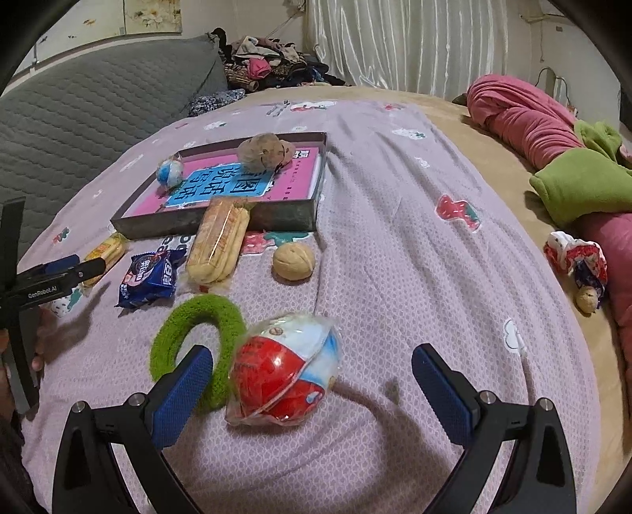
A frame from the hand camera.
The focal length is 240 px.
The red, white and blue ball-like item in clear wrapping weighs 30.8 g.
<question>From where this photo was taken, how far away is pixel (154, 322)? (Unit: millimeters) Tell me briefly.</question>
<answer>Estimated at 170 mm.</answer>
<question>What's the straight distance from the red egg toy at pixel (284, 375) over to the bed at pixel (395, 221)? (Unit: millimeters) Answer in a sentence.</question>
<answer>I'd say 193 mm.</answer>
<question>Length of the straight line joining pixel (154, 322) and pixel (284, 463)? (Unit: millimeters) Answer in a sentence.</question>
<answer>It's about 150 mm.</answer>
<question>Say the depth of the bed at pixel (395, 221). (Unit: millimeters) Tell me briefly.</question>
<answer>232 mm or so.</answer>
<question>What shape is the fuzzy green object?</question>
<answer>Ring</answer>
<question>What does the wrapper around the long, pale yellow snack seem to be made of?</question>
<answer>It seems to be made of clear plastic.</answer>
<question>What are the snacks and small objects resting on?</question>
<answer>A bed with a patterned sheet</answer>
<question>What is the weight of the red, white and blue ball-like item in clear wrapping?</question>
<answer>30.8 g</answer>
